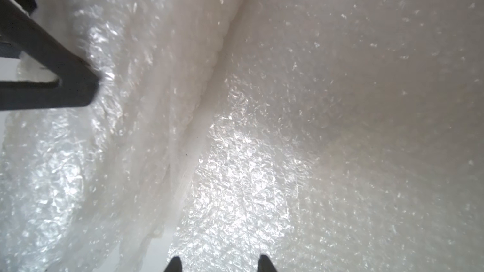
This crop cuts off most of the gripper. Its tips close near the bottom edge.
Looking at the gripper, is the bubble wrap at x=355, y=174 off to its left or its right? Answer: Right, I think.
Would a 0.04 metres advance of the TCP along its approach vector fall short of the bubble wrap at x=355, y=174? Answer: yes
